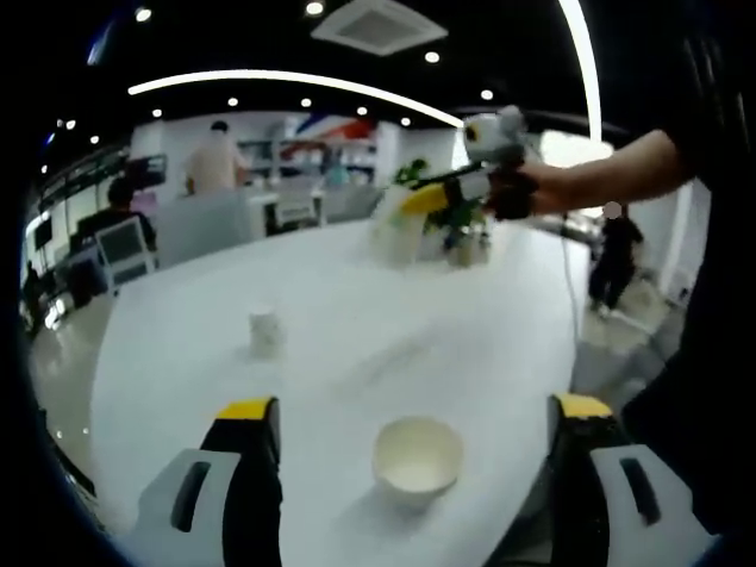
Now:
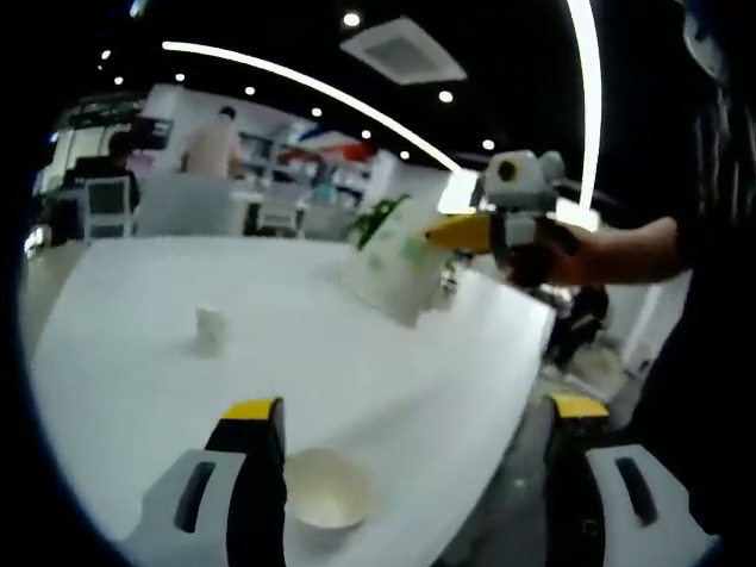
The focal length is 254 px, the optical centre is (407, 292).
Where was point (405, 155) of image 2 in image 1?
[406, 121]
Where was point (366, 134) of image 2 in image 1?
[361, 110]
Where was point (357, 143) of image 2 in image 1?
[356, 121]
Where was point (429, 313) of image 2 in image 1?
[468, 270]
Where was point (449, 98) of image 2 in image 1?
[436, 57]
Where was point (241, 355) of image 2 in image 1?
[300, 349]
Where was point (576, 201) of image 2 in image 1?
[587, 136]
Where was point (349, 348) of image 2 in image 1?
[402, 319]
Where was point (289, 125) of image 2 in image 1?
[283, 122]
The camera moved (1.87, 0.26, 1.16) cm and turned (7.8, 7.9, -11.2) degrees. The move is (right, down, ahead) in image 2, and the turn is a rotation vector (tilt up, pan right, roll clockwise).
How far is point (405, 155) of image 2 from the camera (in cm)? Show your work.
Same point in image 1: (406, 121)
Lens distortion: too large to triangulate
Estimated depth ≈ 613.3 cm
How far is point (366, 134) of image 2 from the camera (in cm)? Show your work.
Same point in image 1: (361, 110)
Lens distortion: too large to triangulate
Estimated depth ≈ 541.7 cm
